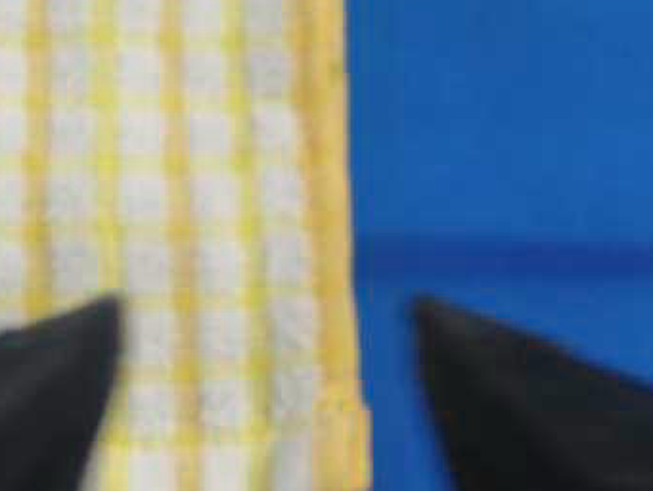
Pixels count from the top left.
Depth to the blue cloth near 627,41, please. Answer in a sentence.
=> The camera sees the blue cloth near 627,41 at a depth of 271 millimetres.
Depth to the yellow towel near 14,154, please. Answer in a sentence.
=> The camera sees the yellow towel near 14,154 at a depth of 220 millimetres.
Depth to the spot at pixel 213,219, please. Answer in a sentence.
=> The camera sees the spot at pixel 213,219 at a depth of 225 millimetres.
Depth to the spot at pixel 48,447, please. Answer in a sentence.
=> The camera sees the spot at pixel 48,447 at a depth of 127 millimetres.
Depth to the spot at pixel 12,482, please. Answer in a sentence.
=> The camera sees the spot at pixel 12,482 at a depth of 115 millimetres.
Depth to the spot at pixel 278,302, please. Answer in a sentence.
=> The camera sees the spot at pixel 278,302 at a depth of 224 millimetres.
